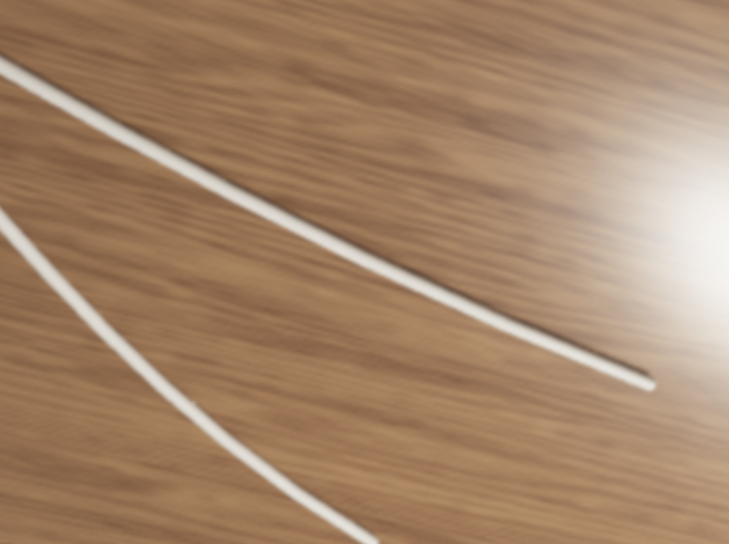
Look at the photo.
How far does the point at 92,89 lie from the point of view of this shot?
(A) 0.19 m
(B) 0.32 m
(B)
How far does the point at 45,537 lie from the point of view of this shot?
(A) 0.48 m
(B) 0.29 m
(A)
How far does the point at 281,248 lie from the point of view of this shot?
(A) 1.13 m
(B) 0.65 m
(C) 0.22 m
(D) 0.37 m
(D)
